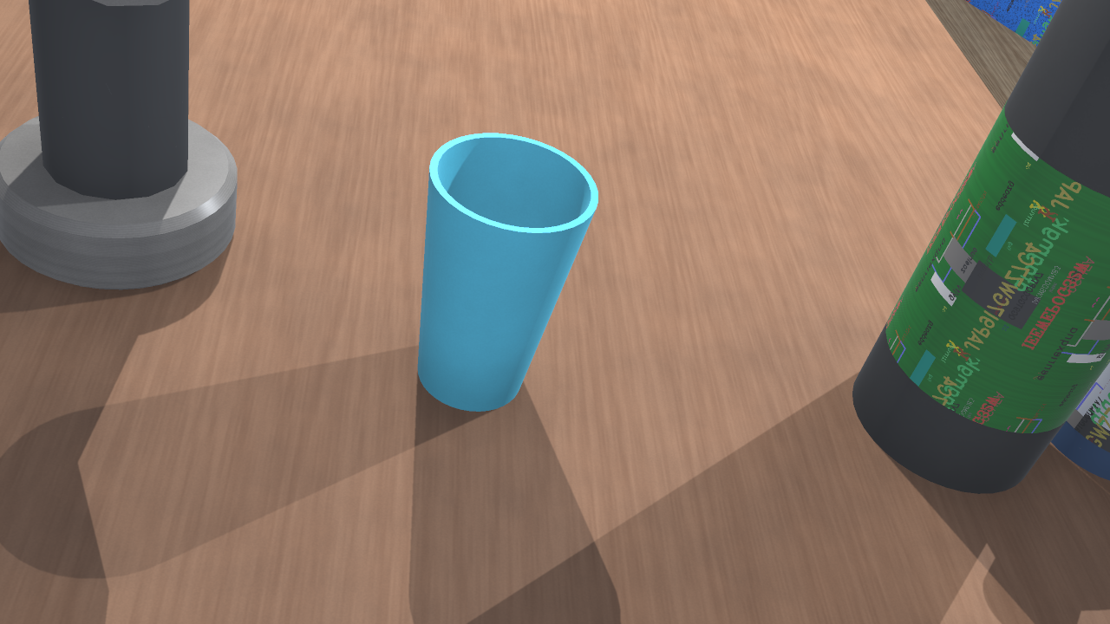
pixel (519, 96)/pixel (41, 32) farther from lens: Pixel (519, 96).
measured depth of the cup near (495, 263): 40.5 cm.
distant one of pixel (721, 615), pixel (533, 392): Pixel (533, 392).
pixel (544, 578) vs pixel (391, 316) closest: Pixel (544, 578).
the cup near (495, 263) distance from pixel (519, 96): 29.5 cm.
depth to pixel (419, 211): 56.4 cm.
